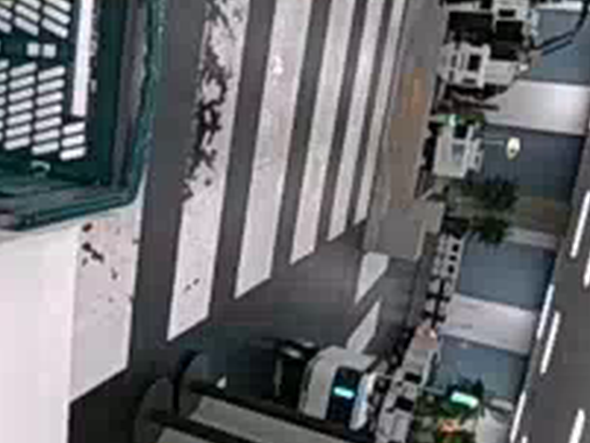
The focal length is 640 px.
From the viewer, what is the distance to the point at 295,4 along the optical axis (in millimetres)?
3337

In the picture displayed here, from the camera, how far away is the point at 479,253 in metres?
14.910

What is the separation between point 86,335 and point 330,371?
240.6 centimetres

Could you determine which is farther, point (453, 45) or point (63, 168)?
point (453, 45)

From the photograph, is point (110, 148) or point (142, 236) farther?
point (142, 236)

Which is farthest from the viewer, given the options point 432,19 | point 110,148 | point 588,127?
point 588,127

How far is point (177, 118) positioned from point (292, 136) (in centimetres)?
144.9

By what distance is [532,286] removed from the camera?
1464.1cm

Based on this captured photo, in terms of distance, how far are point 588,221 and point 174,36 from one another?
34.846ft

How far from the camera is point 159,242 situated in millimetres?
2451

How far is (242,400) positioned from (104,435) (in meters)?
0.794

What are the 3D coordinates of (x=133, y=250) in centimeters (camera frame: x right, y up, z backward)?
(-59.0, -10.7, -226.3)

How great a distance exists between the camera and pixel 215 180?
9.269 feet

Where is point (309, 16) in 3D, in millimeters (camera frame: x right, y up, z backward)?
(69, 1145, -3612)

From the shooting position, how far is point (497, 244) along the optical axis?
48.568 feet

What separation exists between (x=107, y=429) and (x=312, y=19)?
2.480m

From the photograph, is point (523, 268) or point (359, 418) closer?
point (359, 418)

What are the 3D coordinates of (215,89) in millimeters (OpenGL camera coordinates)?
(-335, 550, -2637)

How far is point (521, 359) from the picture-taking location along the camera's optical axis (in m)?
14.684

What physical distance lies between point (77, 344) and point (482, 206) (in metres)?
13.644

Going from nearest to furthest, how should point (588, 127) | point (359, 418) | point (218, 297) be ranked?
point (218, 297)
point (359, 418)
point (588, 127)

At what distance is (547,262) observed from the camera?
572.16 inches

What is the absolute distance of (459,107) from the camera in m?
9.804
